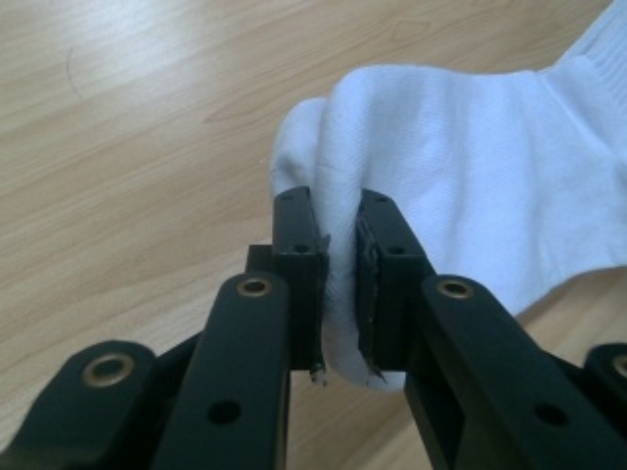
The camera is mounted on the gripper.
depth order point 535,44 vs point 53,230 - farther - Point 535,44
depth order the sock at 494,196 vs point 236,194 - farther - Point 236,194
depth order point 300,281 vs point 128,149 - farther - Point 128,149
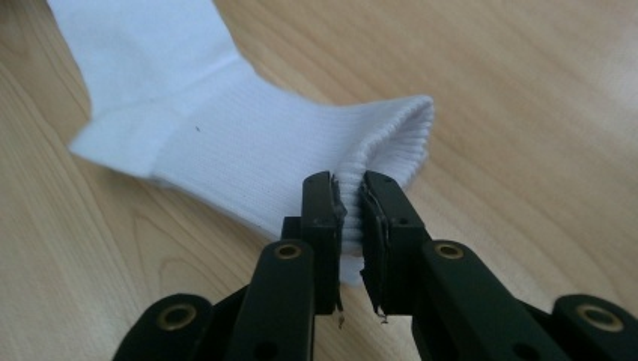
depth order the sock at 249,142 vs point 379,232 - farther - The sock at 249,142
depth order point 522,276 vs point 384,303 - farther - Point 522,276
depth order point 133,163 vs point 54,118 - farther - Point 54,118
